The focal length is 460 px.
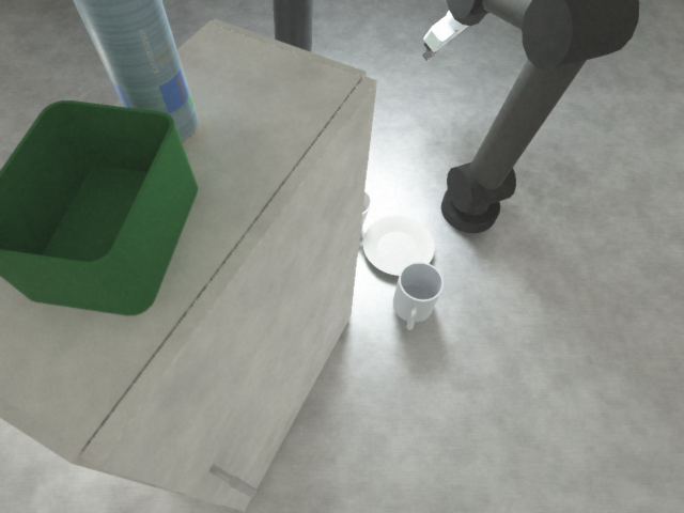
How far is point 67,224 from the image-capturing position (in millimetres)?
348

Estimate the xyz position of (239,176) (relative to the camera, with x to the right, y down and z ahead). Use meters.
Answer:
(-0.084, -0.065, 0.380)

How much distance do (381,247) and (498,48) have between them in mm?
805

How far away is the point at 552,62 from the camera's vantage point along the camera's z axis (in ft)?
2.054

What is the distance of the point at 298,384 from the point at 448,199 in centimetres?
55.0

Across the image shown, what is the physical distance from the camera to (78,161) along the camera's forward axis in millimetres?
360

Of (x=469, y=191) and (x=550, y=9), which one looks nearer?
(x=550, y=9)

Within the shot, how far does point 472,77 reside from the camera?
4.302 feet

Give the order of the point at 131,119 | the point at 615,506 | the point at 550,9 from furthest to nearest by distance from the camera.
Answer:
the point at 615,506, the point at 550,9, the point at 131,119

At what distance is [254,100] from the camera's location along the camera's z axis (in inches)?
16.82

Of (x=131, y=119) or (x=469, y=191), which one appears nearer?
(x=131, y=119)

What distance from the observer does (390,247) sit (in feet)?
3.299

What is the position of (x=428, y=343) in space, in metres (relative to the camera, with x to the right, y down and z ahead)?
(0.167, 0.169, 0.899)

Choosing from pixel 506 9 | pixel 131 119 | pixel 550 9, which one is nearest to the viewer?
pixel 131 119

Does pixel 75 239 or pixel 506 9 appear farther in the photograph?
pixel 506 9

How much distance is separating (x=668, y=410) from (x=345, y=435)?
1.934ft

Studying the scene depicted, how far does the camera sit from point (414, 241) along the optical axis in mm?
1016

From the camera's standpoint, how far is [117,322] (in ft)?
1.024

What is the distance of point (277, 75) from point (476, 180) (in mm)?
585

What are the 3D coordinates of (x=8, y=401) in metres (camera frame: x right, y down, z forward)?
(-0.204, 0.089, 0.284)

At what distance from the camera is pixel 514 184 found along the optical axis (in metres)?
0.953

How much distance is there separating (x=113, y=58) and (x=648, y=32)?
167.9cm

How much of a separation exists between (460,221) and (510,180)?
0.134m
